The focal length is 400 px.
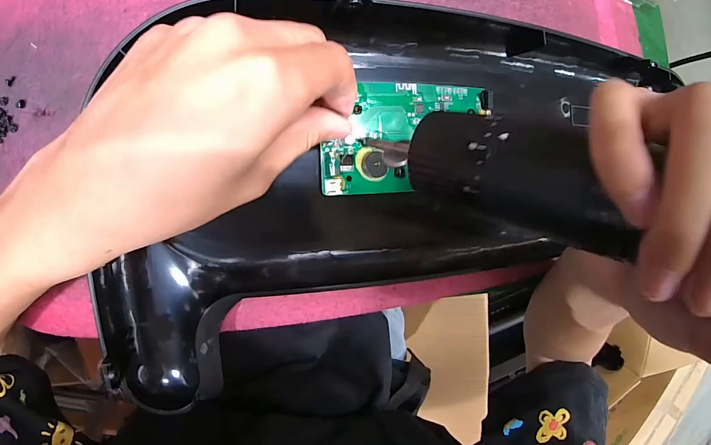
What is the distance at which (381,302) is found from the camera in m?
0.237

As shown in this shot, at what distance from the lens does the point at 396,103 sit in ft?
0.692

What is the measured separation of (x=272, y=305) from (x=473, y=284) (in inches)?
5.18

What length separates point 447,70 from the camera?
8.68 inches

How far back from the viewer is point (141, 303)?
18.5 cm

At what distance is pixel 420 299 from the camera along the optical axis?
24.6 cm

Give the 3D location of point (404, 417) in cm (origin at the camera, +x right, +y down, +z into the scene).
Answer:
(5.4, 18.8, 35.1)

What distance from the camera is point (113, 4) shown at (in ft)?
0.535

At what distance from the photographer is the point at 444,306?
1.915 feet

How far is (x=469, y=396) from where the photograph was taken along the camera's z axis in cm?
57.1

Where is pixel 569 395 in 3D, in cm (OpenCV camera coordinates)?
(16.9, 13.1, 25.3)

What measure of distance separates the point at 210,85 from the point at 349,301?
0.157 m

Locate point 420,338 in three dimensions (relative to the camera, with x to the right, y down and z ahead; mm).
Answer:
(107, 182, 606)

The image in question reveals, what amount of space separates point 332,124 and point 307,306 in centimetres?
10.5

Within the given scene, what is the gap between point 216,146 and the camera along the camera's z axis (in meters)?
0.111
